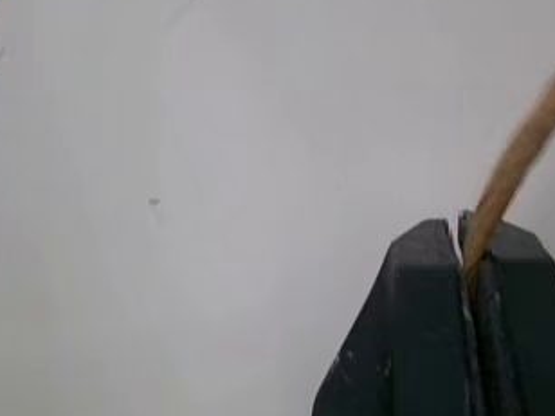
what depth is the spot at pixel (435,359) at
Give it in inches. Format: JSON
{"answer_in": 2.6}
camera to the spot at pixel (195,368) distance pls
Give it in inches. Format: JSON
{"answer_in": 4.5}
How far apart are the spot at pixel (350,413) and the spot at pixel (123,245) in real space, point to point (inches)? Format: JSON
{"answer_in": 2.7}
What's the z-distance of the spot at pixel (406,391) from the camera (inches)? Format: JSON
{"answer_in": 2.5}
